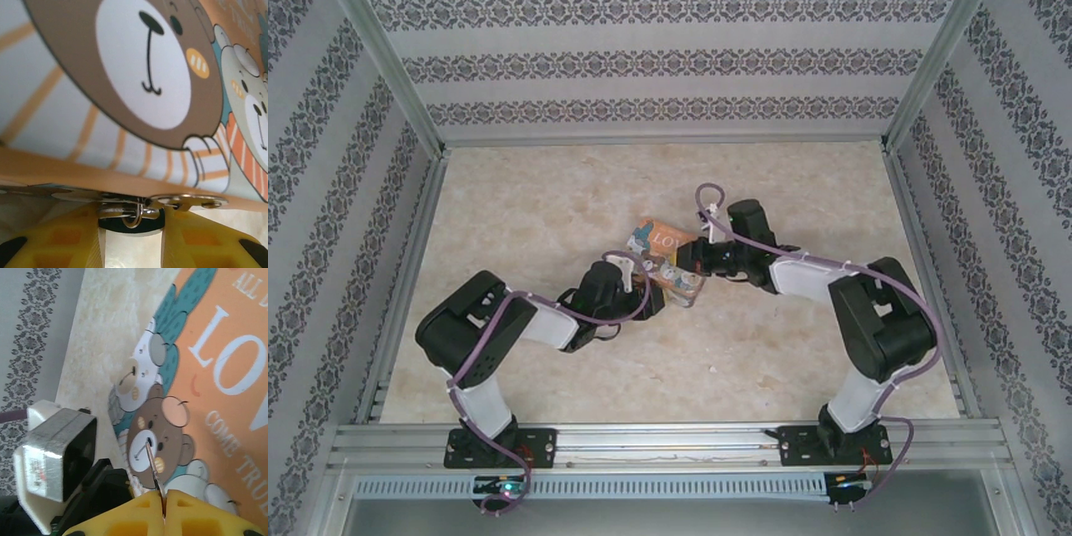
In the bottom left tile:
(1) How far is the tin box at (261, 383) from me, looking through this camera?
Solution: The depth is 0.09 m.
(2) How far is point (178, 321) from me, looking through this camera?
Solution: The depth is 0.13 m.
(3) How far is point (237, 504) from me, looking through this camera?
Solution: The depth is 0.09 m.
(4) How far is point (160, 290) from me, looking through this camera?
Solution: The depth is 0.29 m.
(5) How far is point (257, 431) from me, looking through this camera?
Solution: The depth is 0.09 m.
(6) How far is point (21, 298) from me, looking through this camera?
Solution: The depth is 0.61 m.
